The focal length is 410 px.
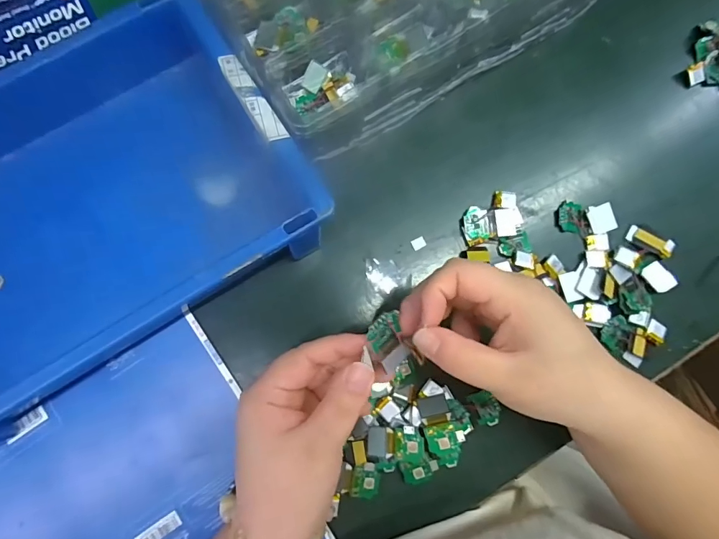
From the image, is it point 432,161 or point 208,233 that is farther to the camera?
point 432,161

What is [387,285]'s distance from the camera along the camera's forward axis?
1.043 ft

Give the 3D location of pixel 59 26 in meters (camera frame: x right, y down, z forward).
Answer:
(-0.267, -0.216, 0.344)

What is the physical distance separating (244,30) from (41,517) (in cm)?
37.6

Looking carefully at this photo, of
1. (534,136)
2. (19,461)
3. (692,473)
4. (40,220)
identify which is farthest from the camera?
(534,136)

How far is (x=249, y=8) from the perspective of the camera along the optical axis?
301 mm

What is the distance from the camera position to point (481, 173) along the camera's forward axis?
349 mm

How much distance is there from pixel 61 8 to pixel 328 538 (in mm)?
492

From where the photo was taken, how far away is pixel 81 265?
11.71 inches

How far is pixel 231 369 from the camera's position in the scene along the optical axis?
0.983ft

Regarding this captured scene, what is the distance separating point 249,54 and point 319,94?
54mm

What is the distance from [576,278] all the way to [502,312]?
0.14m

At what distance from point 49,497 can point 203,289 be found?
0.20m

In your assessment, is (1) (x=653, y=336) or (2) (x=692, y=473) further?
(1) (x=653, y=336)

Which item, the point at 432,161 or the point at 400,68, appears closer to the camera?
the point at 400,68

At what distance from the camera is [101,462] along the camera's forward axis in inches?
10.97

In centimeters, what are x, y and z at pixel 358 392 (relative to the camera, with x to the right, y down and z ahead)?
(-0.1, 6.4, 21.4)

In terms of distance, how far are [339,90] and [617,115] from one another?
24.6 cm

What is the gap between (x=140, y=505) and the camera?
0.28 meters

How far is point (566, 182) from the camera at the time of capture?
351 millimetres

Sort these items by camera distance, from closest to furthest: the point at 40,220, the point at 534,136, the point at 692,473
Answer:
the point at 692,473 < the point at 40,220 < the point at 534,136

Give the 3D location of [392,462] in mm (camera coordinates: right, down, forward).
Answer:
(22, 139, 299)

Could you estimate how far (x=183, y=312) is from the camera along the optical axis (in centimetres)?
29.7
